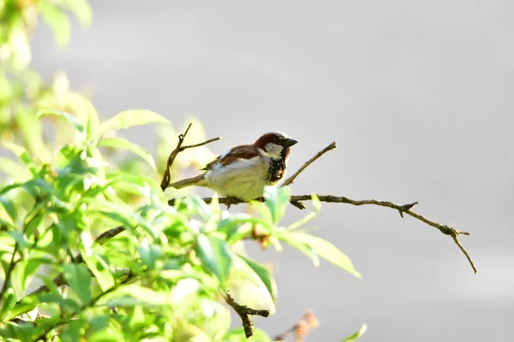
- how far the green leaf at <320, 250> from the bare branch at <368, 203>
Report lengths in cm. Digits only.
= 20.2
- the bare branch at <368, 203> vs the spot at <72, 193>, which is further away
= bare branch at <368, 203>
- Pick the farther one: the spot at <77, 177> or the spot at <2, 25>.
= spot at <2, 25>
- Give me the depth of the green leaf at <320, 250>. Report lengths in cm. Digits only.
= 102.2
